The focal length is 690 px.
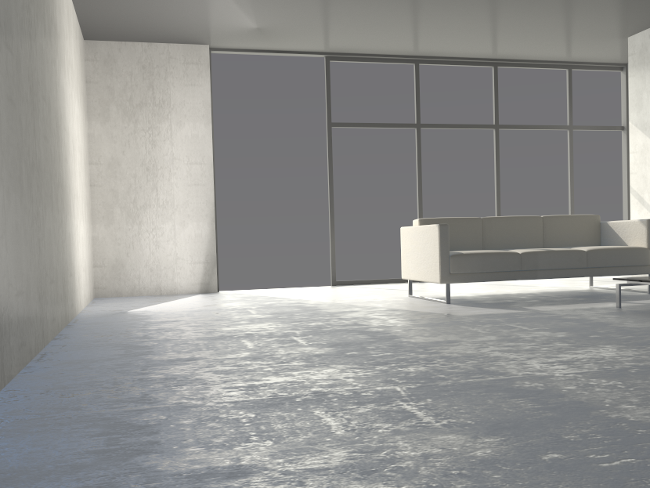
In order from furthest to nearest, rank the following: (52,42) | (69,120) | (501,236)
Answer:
(501,236) > (69,120) > (52,42)

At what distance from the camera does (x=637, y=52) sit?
7139 mm

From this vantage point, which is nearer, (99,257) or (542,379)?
(542,379)

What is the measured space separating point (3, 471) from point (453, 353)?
6.16ft

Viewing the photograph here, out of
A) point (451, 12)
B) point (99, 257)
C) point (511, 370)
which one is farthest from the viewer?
point (99, 257)

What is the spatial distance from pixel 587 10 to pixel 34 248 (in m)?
5.31

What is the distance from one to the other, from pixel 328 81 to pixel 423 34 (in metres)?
1.15

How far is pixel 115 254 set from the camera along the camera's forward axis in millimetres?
6804

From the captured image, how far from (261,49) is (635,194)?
4.15 metres

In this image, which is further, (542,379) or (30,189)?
(30,189)

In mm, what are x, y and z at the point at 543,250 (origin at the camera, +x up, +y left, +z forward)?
(-50, -1667, 5327)

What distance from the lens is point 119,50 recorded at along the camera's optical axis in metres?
6.83

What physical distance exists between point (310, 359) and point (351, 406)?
84cm

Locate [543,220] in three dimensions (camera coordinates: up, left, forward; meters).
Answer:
(0.20, -1.88, 5.98)

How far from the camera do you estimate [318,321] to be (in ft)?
13.9

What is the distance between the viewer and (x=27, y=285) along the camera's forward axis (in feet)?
9.88

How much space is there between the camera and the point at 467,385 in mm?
2273

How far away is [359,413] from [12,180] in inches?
69.2

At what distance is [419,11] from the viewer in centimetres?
622

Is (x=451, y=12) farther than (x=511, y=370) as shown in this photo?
Yes

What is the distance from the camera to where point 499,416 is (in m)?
1.87

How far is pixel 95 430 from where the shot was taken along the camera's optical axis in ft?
6.03

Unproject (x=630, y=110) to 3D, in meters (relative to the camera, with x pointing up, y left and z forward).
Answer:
(1.38, -3.16, 7.25)
